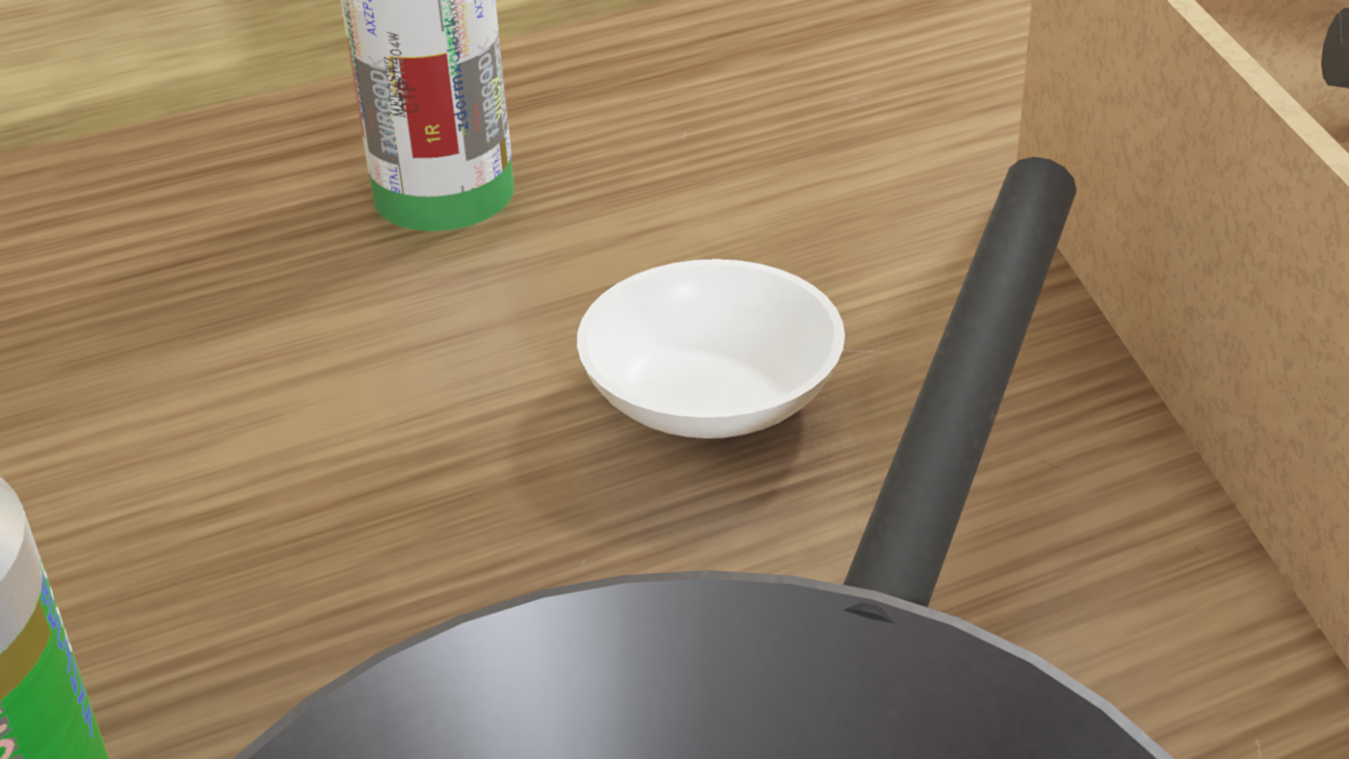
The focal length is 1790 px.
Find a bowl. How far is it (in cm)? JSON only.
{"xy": [710, 347], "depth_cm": 58.5}
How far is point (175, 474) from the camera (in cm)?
54.9
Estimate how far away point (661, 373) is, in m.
0.575
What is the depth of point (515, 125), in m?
0.715
